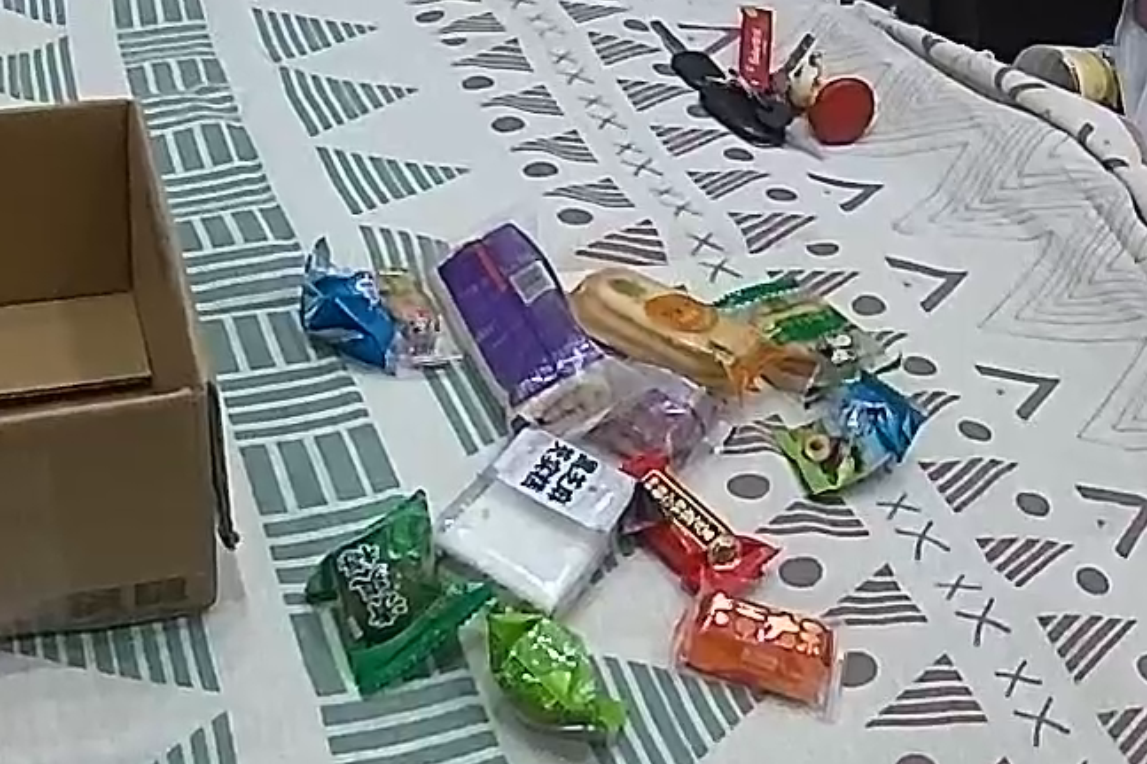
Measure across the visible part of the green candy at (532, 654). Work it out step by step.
True size ~ 4.9 cm
Endpoints: (502, 609), (585, 733)
Size in the image = sqrt((585 - 502)**2 + (733 - 609)**2) = 149 px
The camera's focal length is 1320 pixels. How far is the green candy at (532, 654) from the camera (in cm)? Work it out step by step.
Depth = focal length * true size / size in the image = 1320 * 4.9 / 149 = 43.4 cm
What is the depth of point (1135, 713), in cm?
44.7
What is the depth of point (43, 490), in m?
0.390
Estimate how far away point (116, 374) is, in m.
0.544
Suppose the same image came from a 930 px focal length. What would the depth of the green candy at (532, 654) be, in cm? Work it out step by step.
Depth = focal length * true size / size in the image = 930 * 4.9 / 149 = 30.6 cm
